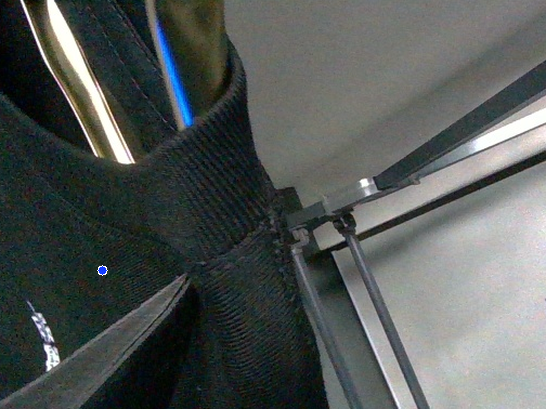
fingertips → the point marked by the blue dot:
77 millimetres
